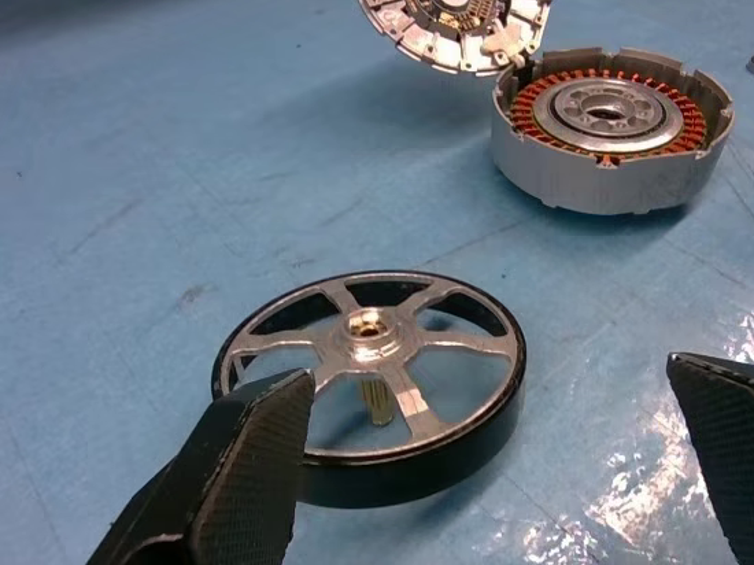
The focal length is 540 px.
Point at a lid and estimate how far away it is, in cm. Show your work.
Pixel: (476, 23)
Edges: (373, 23), (544, 23)
Span in pixels = 544 - 373 = 171 px
Actual span ≈ 7.8 cm
Depth = focal length × actual span / span in pixels = 540 × 7.8 / 171 = 24.6 cm
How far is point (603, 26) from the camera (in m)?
0.33
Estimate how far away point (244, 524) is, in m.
0.07
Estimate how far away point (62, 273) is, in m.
0.22
